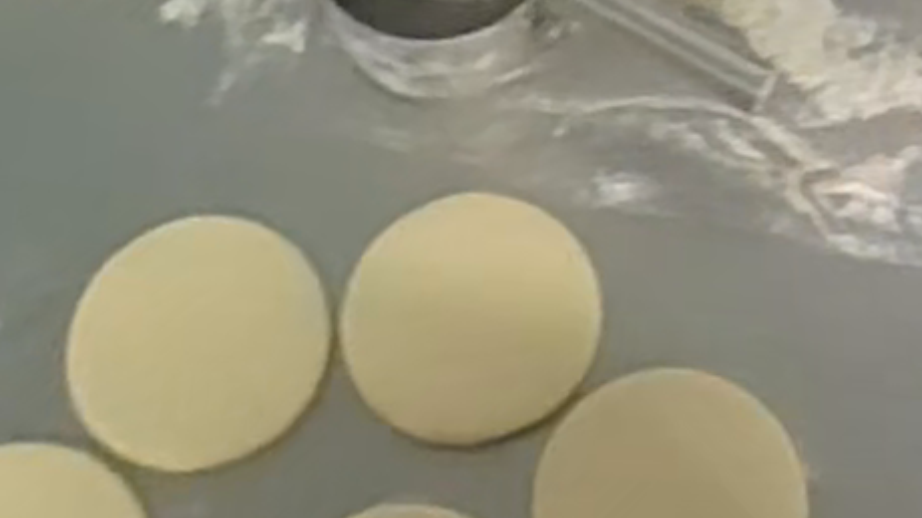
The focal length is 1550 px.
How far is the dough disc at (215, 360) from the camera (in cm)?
61.9
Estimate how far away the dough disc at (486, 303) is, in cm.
62.5
